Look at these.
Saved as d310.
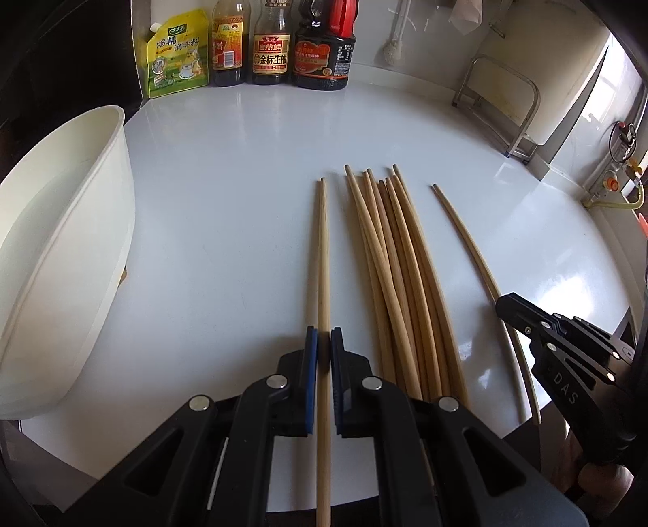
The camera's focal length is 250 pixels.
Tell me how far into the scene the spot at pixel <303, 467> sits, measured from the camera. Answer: Around 3.8 inches.
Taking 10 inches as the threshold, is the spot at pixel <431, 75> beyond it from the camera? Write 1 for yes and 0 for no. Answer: 1
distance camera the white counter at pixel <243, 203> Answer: I'd estimate 7.0 inches.
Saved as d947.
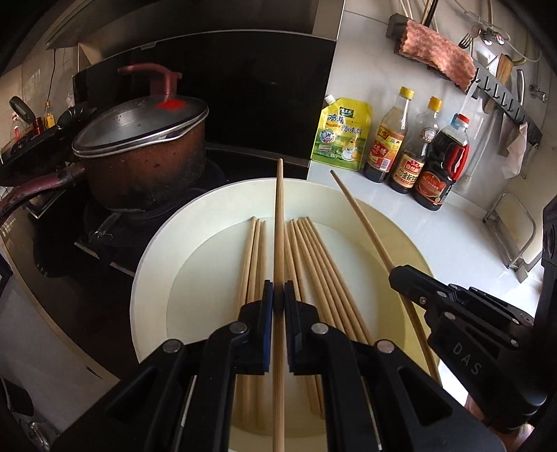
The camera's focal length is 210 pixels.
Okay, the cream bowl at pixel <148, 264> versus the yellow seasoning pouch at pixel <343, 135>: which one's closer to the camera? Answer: The cream bowl is closer.
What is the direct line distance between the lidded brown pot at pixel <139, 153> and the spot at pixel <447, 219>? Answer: Looks like 25.4 inches.
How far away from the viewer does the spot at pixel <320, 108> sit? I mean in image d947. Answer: Somewhere near 14.9 inches.
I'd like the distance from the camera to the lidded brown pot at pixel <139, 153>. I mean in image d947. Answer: Around 6.6 inches.
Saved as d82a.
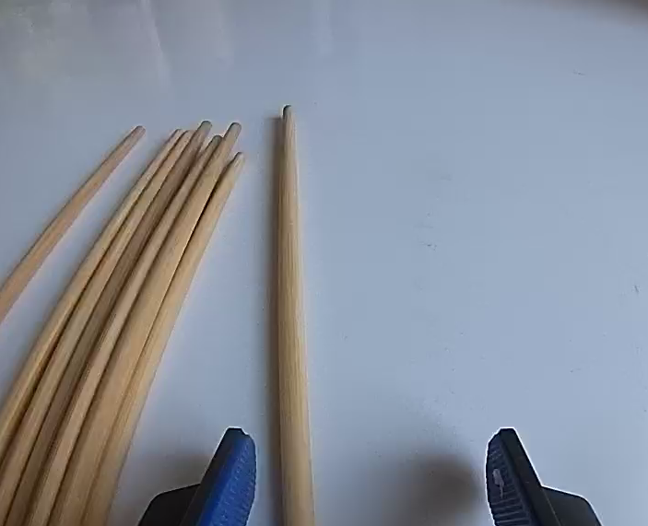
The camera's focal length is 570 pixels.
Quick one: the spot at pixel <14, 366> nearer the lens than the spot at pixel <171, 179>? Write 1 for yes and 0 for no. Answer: 1
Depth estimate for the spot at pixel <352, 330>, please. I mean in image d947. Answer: 7.5 inches, roughly.
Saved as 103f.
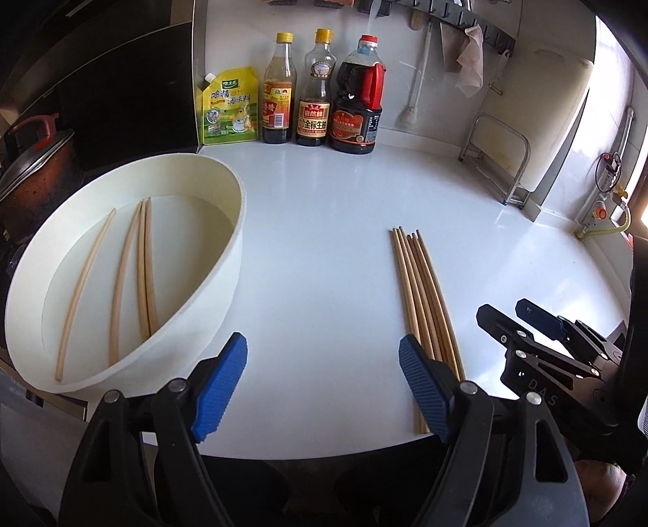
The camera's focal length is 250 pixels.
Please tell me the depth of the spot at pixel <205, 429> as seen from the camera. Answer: It's 2.5 inches away.
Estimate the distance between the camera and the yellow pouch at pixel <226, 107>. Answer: Close to 16.4 inches.
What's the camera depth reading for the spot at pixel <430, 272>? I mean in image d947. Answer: Approximately 7.4 inches.
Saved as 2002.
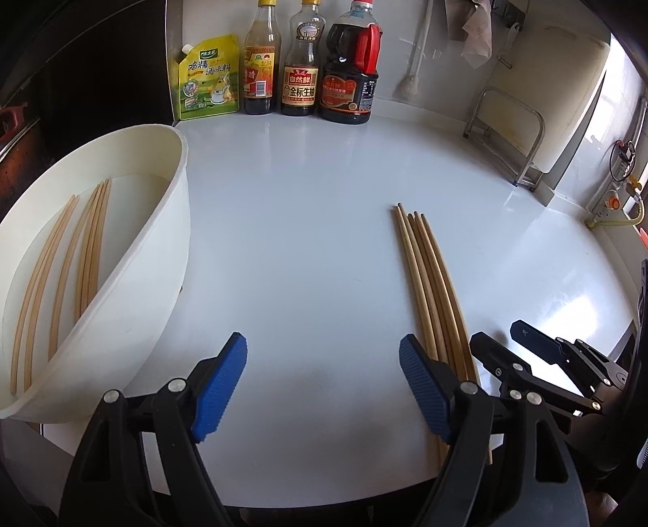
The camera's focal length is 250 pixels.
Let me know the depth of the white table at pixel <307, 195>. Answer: Roughly 9.5 inches.
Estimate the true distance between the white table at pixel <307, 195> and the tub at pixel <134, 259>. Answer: Roughly 7.4 inches in a straight line.
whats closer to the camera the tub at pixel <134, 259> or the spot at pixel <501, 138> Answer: Closer: the tub at pixel <134, 259>
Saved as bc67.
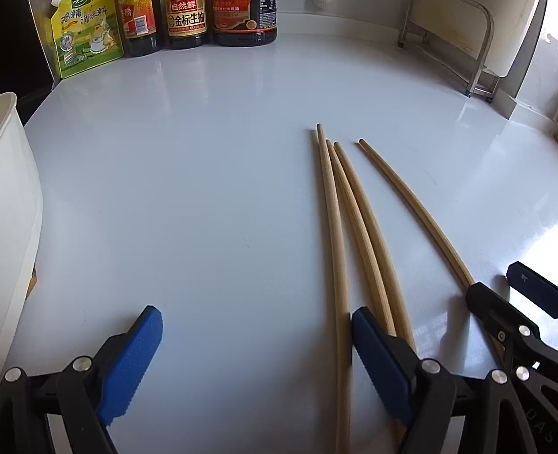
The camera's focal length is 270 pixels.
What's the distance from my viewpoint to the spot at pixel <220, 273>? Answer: I'd say 5.1 inches.
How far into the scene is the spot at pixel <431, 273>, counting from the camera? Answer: It's about 5.5 inches away.
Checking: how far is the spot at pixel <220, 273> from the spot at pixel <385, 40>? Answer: Best guess: 22.6 inches.
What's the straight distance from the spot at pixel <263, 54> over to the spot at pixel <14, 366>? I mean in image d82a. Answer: roughly 7.4 inches
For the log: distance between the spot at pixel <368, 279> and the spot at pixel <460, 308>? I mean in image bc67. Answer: It's about 2.5 inches.
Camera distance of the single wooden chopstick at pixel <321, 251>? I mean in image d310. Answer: 6.3 inches from the camera.
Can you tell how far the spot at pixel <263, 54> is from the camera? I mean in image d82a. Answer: Estimated at 10.7 inches.
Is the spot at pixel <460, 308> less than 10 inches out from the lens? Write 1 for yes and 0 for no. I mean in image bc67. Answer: 1
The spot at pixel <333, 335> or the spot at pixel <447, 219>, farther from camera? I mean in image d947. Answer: I think the spot at pixel <447, 219>.
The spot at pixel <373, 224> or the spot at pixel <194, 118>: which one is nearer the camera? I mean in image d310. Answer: I'd say the spot at pixel <373, 224>.
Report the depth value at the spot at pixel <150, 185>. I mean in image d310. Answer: It's roughly 7.0 inches from the lens.
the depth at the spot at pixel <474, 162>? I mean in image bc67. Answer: 8.4 inches.
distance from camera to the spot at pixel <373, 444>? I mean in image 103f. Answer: 5.8 inches from the camera.
